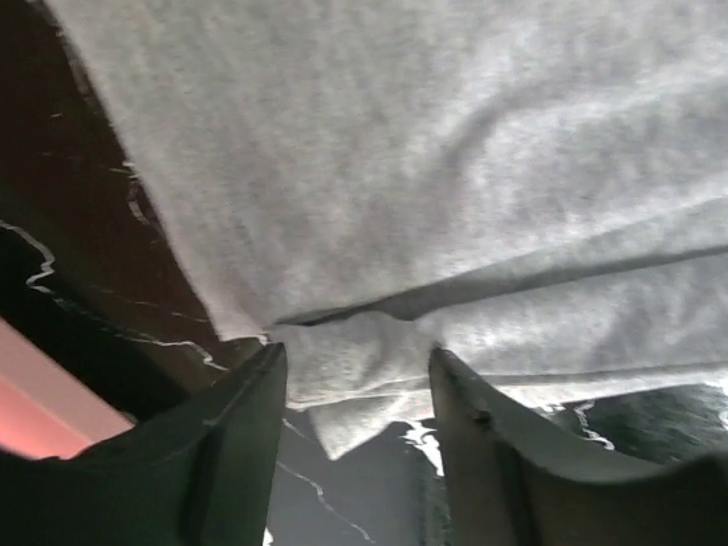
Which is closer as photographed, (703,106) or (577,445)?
(577,445)

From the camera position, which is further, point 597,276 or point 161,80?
point 597,276

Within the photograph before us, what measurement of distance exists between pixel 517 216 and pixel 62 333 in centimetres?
15.7

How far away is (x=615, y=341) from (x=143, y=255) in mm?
144

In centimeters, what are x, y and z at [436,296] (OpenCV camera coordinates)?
(2.1, 0.7, 15.1)

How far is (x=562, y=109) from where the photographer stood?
0.397ft

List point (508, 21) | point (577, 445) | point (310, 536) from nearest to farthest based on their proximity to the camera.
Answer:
point (577, 445) < point (508, 21) < point (310, 536)

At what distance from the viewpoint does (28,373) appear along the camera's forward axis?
0.523 ft

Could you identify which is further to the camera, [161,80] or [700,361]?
[700,361]

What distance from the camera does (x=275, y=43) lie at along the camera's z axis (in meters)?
0.12

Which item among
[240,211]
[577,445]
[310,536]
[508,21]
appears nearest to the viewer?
[577,445]

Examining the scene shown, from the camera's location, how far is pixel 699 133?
0.12 meters

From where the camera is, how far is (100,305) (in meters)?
0.17

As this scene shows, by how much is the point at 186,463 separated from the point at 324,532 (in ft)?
0.70

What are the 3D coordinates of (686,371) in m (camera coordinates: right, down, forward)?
(0.098, 0.030, 0.154)

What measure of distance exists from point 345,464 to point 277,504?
0.163 ft

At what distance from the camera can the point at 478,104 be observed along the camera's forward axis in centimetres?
12.2

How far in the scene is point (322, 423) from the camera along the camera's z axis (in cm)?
17.3

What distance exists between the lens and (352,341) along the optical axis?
0.497 ft

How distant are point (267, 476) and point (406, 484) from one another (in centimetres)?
12.2

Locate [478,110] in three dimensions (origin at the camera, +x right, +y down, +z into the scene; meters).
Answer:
(0.027, -0.038, 0.123)

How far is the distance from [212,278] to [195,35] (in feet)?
0.21

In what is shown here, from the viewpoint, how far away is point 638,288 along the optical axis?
146 millimetres
